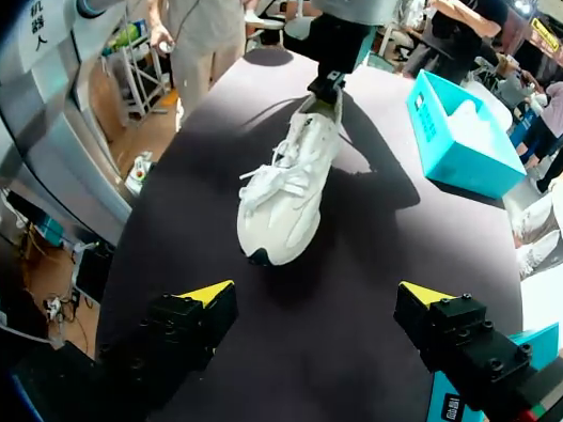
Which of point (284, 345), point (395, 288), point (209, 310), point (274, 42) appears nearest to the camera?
point (209, 310)

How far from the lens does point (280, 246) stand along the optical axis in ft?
0.86

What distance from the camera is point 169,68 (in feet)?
6.73

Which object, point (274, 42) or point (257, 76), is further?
point (274, 42)

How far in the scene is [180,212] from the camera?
0.41m

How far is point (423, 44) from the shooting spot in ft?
2.96

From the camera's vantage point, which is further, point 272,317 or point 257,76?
point 257,76

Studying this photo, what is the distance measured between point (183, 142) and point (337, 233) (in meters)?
0.42

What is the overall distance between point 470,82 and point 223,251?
1.74 metres

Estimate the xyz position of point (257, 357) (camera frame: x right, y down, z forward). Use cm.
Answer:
(-4.5, 22.7, 29.7)

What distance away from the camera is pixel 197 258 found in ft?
1.22

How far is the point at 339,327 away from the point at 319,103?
1.141ft

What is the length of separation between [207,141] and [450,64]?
4.502 ft

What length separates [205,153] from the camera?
1.601ft

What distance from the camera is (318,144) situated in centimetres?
28.1

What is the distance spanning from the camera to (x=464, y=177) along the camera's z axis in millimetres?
422

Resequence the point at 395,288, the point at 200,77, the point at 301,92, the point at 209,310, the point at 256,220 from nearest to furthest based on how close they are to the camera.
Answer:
the point at 209,310 < the point at 256,220 < the point at 395,288 < the point at 301,92 < the point at 200,77

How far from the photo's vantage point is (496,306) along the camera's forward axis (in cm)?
30.2

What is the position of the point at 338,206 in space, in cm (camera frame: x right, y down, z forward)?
(10.9, -0.8, 42.7)

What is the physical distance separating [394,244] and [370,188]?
0.13 meters

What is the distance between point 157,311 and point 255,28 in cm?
293.5

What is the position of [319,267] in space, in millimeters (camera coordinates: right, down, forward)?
(63, 96, 369)

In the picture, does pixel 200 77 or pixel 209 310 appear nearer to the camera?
pixel 209 310
